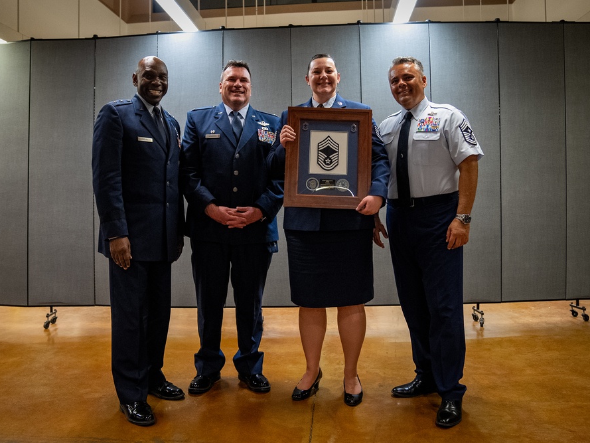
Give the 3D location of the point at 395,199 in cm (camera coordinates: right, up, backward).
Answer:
(56, 12, -240)

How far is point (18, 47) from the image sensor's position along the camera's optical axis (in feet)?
14.1

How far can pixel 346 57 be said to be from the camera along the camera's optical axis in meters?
4.20

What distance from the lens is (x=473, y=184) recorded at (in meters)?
2.20

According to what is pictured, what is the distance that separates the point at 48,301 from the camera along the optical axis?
14.1 feet

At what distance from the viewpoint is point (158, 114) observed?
7.98ft

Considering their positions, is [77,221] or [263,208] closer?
[263,208]

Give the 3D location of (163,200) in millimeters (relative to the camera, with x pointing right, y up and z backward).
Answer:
(-710, 111, -2344)

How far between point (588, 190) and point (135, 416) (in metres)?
4.31

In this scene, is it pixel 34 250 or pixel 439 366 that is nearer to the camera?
pixel 439 366

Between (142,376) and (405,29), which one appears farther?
(405,29)

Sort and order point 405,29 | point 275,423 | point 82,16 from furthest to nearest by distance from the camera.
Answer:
1. point 82,16
2. point 405,29
3. point 275,423

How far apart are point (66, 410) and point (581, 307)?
14.4 feet

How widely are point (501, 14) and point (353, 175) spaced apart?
4.62 metres

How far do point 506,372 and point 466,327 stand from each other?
3.54 feet

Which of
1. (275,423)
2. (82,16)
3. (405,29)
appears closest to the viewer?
(275,423)

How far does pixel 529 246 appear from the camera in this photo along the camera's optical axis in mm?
4143

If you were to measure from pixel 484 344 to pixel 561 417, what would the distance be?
122cm

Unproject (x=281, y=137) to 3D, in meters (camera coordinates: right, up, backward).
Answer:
(-0.07, 0.45, -2.30)

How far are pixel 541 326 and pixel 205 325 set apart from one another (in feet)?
10.0

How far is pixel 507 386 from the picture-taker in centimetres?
260

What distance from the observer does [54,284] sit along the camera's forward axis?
4.29 meters

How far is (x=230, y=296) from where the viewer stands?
429cm
